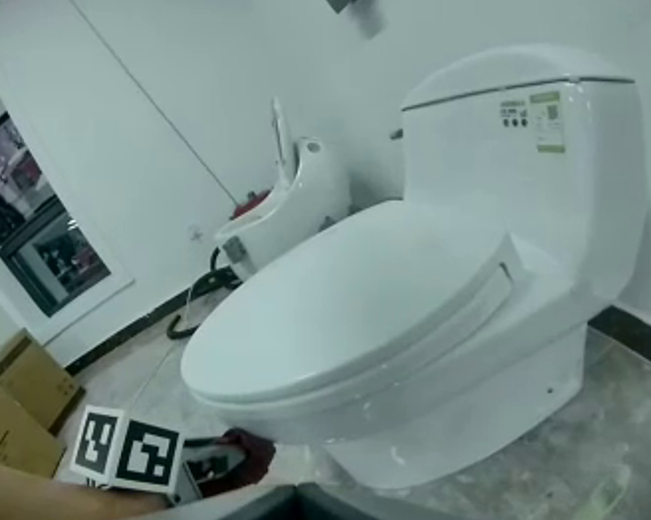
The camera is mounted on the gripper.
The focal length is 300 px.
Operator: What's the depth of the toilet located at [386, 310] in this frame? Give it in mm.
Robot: 296 millimetres
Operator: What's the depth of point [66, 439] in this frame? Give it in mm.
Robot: 1060 millimetres
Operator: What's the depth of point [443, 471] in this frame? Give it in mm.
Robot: 481 millimetres
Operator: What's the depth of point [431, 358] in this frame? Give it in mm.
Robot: 283 millimetres
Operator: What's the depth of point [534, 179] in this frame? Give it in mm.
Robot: 371 millimetres
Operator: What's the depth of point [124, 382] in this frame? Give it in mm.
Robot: 1354 millimetres
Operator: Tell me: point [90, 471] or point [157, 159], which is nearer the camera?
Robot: point [90, 471]
